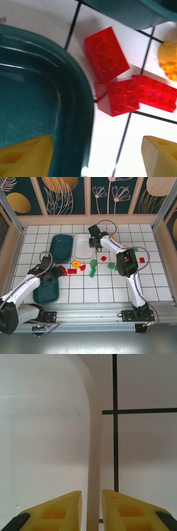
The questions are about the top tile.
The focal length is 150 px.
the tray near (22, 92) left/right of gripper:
left
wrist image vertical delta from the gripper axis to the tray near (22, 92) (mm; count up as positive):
8
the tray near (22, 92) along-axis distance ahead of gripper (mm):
55
